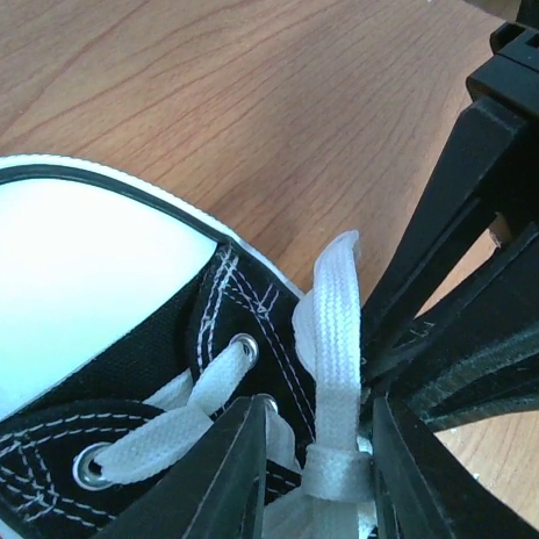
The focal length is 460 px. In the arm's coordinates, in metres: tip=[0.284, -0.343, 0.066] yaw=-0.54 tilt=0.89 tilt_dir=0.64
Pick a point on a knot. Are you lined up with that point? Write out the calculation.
Knot: at (338, 475)
Spot straight below the gripper: (320, 426)
Gap right in the image ≈ 0.002 m
Gap up in the image ≈ -0.009 m
Image right, in the arm's axes = (cos(yaw), sin(yaw)) = (cos(-0.54), sin(-0.54)) = (0.858, -0.514)
Image up, in the arm's axes = (-sin(yaw), cos(yaw)) = (0.514, 0.858)
Move = gap right × image right + gap up × image up = 0.002 × (0.858, -0.514) + (-0.009) × (0.514, 0.858) = (-0.003, -0.009) m
Goal = tip + move = (0.284, -0.343) + (-0.003, -0.009) = (0.281, -0.352) m
Distance to move = √((-0.003)² + (-0.009)²) = 0.009 m
Lined up (within 0.02 m)? 0.009 < 0.02, so yes
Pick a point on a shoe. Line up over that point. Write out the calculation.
Shoe: at (116, 315)
Spot straight below the gripper: (320, 426)
Gap right in the image ≈ -0.042 m
Gap up in the image ≈ 0.024 m
Image right, in the arm's axes = (cos(yaw), sin(yaw)) = (cos(-0.54), sin(-0.54)) = (0.858, -0.514)
Image up, in the arm's axes = (-sin(yaw), cos(yaw)) = (0.514, 0.858)
Move = gap right × image right + gap up × image up = -0.042 × (0.858, -0.514) + 0.024 × (0.514, 0.858) = (-0.024, 0.042) m
Goal = tip + move = (0.284, -0.343) + (-0.024, 0.042) = (0.260, -0.301) m
Distance to move = √((-0.024)² + 0.042²) = 0.048 m
Lined up to begin with (within 0.02 m)? 0.048 ≥ 0.02, so no
